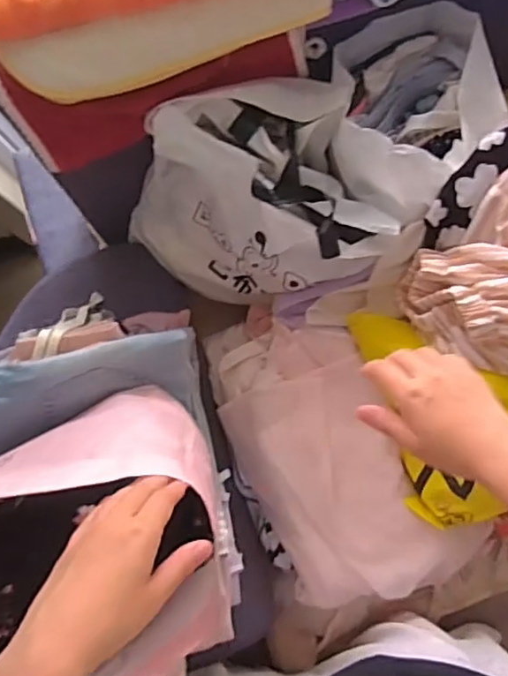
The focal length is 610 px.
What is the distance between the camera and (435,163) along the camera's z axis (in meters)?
0.680

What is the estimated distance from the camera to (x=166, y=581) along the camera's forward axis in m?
0.419

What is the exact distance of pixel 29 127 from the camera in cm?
68.1

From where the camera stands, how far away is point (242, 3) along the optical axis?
64.9 cm

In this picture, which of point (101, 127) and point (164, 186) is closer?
point (101, 127)

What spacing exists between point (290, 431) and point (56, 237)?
1.611 ft

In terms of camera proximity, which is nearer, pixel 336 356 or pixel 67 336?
pixel 67 336

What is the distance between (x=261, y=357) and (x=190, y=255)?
6.74 inches

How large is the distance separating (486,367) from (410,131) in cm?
30.0

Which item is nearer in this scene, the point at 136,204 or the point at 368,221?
the point at 368,221

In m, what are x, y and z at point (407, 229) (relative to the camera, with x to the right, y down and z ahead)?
(0.183, -0.129, 0.703)

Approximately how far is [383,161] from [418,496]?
0.406m

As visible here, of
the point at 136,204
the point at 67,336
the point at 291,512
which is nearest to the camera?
the point at 67,336

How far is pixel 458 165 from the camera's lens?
0.681 m

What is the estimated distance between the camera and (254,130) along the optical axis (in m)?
0.728

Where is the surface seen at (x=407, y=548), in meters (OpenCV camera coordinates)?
(0.189, 0.255, 0.747)

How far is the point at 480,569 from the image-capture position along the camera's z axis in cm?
83.5

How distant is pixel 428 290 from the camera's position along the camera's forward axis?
696 mm

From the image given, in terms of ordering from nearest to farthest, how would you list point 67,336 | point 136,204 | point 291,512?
point 67,336
point 291,512
point 136,204

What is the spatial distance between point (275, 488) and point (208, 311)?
0.280 metres

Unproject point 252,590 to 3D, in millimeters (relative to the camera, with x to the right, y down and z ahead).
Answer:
(1, 329, 826)

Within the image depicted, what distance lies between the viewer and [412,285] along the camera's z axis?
2.358 ft

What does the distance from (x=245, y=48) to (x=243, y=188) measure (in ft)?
0.533
